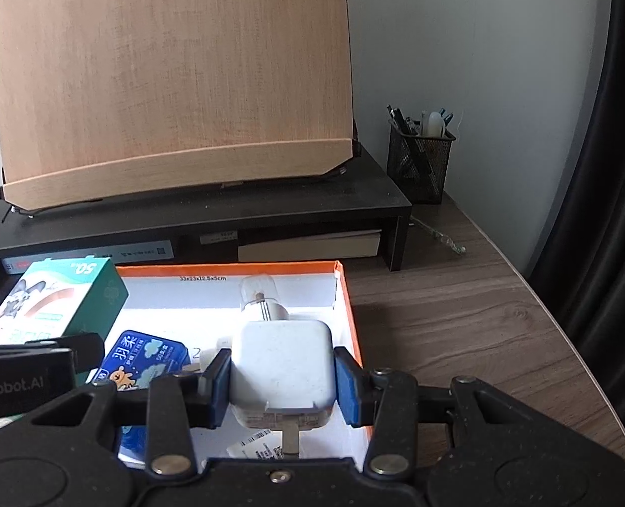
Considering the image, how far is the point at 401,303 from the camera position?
0.34 metres

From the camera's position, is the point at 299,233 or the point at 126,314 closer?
the point at 126,314

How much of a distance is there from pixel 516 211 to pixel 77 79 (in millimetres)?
742

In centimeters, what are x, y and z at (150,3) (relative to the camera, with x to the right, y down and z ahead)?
(-15.3, -25.0, 28.2)

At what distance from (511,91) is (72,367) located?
66.0 cm

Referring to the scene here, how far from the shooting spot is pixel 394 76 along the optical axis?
47.8 cm

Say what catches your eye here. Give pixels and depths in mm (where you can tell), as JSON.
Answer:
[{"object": "white power adapter", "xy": [283, 367], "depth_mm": 123}, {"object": "tray", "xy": [344, 308], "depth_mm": 272}, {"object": "mesh pen holder", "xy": [421, 162]}, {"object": "bandage box", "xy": [63, 302], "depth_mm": 161}, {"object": "blue packet", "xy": [143, 362], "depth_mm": 235}]

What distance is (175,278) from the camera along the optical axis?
1.001ft

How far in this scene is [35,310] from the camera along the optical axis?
0.16m

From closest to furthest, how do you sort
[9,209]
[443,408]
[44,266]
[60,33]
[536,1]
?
[443,408] < [44,266] < [60,33] < [9,209] < [536,1]

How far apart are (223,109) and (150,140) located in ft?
0.26

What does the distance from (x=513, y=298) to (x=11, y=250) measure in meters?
0.52

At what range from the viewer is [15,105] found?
284 mm

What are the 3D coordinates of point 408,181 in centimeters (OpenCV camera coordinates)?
(13.2, -9.8, 49.5)

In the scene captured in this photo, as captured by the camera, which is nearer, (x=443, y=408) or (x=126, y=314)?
(x=443, y=408)

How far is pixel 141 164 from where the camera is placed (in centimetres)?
32.8

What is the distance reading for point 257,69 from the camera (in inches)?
12.95

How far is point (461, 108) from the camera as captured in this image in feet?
1.71
